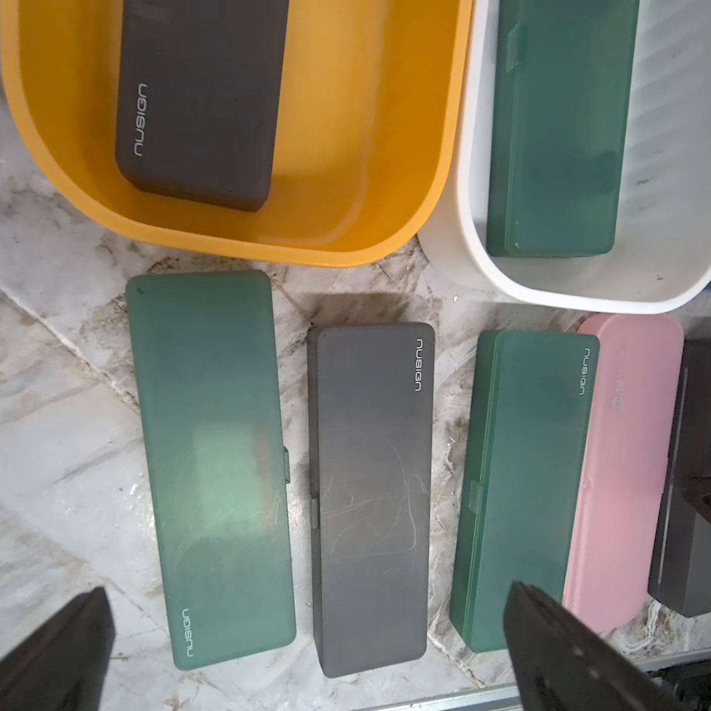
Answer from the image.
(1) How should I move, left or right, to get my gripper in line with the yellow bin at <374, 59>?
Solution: Right.
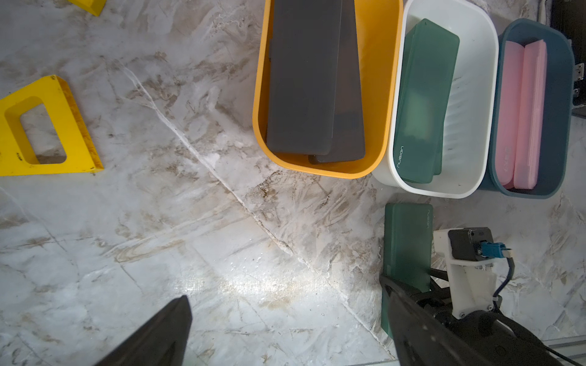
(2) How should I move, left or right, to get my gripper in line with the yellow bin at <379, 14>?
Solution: Right.
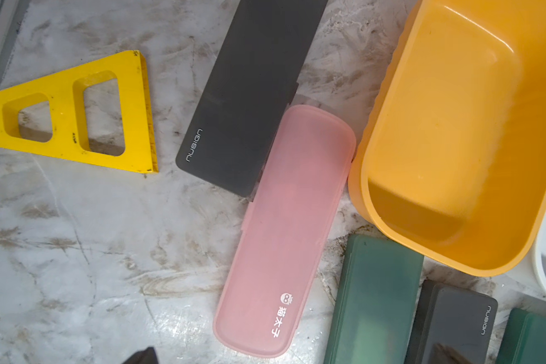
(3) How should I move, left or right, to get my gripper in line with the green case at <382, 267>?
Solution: Right.
